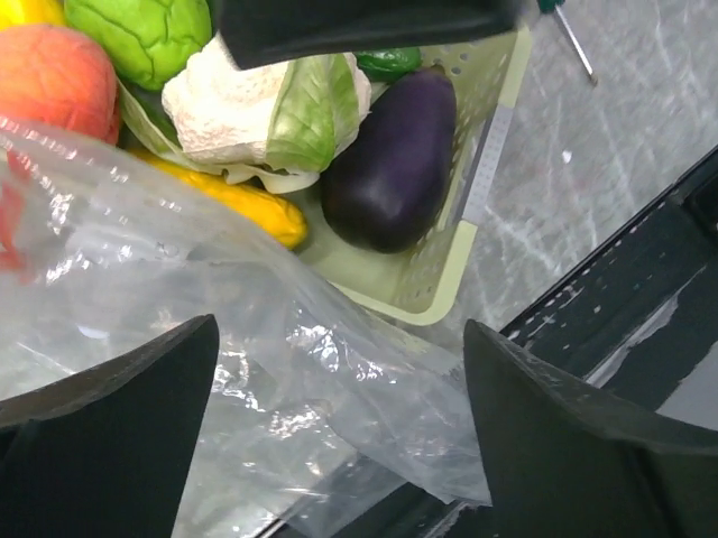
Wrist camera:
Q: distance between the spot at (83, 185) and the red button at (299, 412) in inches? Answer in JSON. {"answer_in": null}
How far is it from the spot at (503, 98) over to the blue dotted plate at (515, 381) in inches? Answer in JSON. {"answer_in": null}
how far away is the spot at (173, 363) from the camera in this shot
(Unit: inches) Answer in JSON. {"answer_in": 4.6}
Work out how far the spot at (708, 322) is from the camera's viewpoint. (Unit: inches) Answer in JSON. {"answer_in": 15.2}
